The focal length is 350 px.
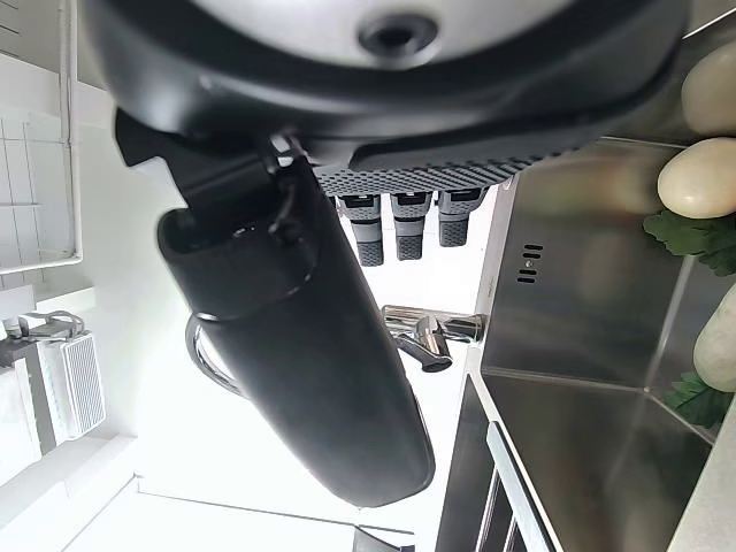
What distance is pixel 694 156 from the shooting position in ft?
1.018

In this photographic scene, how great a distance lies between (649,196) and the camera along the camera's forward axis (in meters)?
0.357

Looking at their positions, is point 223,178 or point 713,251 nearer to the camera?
point 223,178

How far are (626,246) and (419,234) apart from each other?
0.316 m

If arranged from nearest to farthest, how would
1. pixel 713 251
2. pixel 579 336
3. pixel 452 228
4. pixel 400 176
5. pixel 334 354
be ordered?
pixel 334 354 → pixel 400 176 → pixel 452 228 → pixel 713 251 → pixel 579 336

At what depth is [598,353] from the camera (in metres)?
0.407

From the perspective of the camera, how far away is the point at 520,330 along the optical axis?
0.416 m

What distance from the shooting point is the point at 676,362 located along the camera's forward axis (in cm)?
38.3

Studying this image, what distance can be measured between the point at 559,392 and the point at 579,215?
212 mm

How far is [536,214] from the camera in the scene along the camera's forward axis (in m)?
0.379

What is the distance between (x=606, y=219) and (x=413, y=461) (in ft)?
1.301

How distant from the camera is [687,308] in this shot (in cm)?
37.5

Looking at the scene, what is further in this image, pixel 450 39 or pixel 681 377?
pixel 681 377

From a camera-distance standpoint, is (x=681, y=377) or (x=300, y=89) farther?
(x=681, y=377)

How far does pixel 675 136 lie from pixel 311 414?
45.3cm

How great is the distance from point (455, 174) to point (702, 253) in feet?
1.278

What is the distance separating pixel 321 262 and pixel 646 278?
0.451 meters

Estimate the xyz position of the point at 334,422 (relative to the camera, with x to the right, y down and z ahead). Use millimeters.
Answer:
(-7, 27, 68)

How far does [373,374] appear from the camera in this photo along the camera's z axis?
0.214ft

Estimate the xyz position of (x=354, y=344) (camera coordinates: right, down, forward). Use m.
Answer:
(-0.002, 0.010, 0.062)

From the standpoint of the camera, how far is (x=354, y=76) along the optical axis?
43 mm

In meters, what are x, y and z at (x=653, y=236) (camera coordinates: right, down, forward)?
(0.307, -0.054, 0.367)

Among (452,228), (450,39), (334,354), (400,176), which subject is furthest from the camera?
(452,228)
